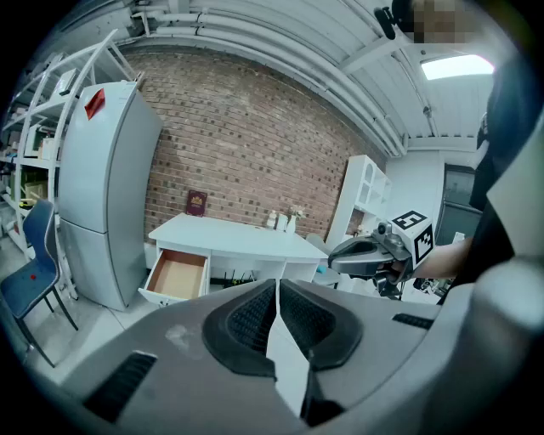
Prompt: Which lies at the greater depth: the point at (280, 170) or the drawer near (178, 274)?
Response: the point at (280, 170)

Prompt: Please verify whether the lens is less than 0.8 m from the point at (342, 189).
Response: no

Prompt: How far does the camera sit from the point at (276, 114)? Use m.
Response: 1.12 m

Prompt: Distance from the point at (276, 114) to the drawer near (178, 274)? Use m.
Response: 1.61 m

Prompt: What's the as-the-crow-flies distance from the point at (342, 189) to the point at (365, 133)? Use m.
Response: 1.20 m

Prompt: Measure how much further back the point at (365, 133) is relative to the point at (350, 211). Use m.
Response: 0.23 m

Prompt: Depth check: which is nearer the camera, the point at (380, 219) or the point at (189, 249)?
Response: the point at (189, 249)

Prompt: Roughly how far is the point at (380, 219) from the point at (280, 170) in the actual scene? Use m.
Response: 1.82 m

